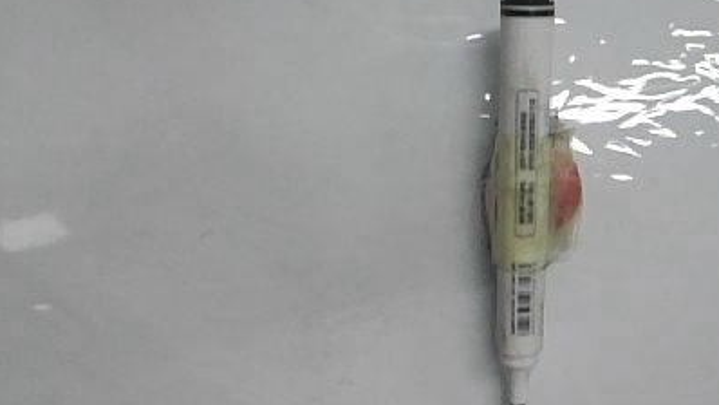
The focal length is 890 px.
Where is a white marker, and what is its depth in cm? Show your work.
Position in the image: (524, 232)
Edges: (495, 203), (549, 203)
Apparent span = 549 − 495 = 54 px
Physical span ≈ 1.6 cm
Distance from the camera = focal length × physical span ÷ apparent span = 890 × 1.6 ÷ 54 = 26.4 cm
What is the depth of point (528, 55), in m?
0.24
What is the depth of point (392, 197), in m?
0.28
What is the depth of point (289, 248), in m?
0.28
